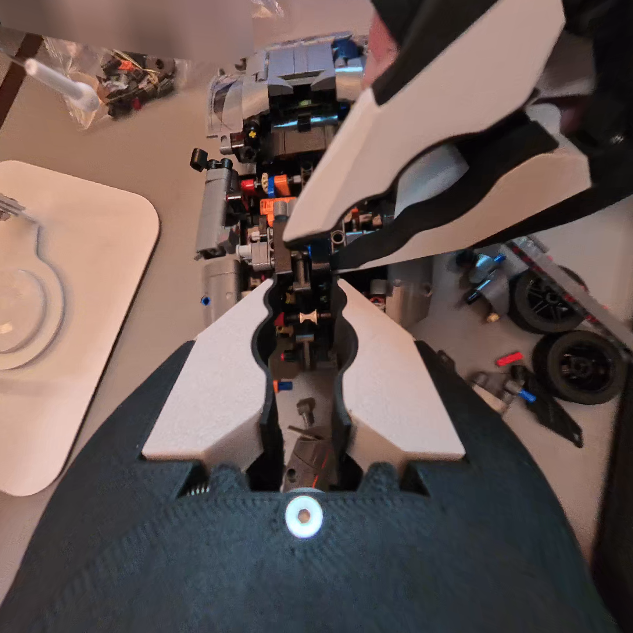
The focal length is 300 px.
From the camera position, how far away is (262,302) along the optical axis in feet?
0.365

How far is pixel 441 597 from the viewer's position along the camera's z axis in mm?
42

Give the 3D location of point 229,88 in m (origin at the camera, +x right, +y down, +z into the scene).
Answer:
(-0.052, -0.136, 0.173)

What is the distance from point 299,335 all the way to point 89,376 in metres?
0.168

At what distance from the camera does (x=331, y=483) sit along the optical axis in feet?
0.593

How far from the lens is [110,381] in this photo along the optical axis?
0.207 meters

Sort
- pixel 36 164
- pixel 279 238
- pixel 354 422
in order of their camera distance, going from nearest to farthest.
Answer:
1. pixel 354 422
2. pixel 279 238
3. pixel 36 164

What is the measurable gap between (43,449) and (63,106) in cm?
27.5

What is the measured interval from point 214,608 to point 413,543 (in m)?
0.030

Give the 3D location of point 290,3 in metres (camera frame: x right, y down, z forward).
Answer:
(-0.021, -0.260, 0.240)

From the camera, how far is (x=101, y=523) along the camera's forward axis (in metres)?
0.051

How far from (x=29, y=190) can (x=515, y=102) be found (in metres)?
0.323

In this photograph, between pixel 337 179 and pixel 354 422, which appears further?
pixel 337 179

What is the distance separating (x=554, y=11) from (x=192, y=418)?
123 millimetres

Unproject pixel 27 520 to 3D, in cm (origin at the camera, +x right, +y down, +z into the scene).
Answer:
(-19.6, 13.8, 19.6)

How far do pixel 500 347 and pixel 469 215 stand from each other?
120mm

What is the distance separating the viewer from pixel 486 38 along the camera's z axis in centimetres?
7.0

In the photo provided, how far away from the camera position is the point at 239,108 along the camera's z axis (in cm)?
16.8

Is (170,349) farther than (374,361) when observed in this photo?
Yes

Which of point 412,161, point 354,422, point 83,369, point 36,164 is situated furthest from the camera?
point 36,164

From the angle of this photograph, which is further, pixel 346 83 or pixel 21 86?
pixel 21 86

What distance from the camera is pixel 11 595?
0.044m

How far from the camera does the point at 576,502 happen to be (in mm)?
181
